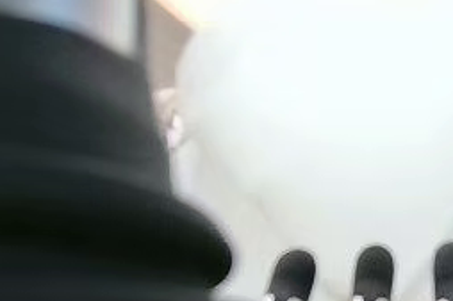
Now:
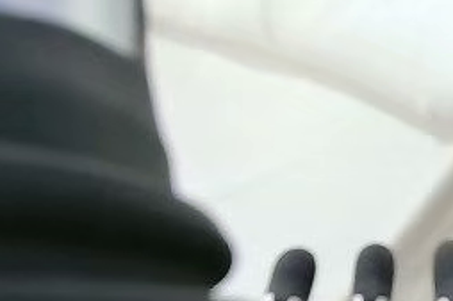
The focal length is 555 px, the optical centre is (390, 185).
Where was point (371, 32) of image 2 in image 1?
[312, 223]
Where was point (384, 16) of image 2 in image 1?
[319, 216]
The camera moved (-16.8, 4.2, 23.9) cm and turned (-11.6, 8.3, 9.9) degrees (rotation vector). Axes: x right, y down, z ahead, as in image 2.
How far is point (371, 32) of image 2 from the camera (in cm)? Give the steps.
In image 1: (312, 223)
Lens distortion: small
Without the rotation = (312, 223) rotated by (11.6, -8.3, -9.9) degrees = (226, 130)
Parallax in x = 226 - 371 = -145 px
Pixels from centre = 226 - 390 = -164 px
Depth = (focal length · move right - pixels from centre · move ahead) / parallax = (555 · (-16.8) - (-164) · 23.9) / (-145) = (-9324 - (-3919.6)) / (-145) = -5404.4 / (-145) = 37.3 cm
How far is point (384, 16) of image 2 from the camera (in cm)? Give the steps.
In image 1: (319, 216)
Lens distortion: small
Without the rotation = (319, 216) rotated by (11.6, -8.3, -9.9) degrees = (231, 122)
Parallax in x = 231 - 384 = -153 px
Pixels from centre = 231 - 390 = -159 px
Depth = (focal length · move right - pixels from centre · move ahead) / parallax = (555 · (-16.8) - (-159) · 23.9) / (-153) = (-9324 - (-3800.1)) / (-153) = -5523.9 / (-153) = 36.1 cm
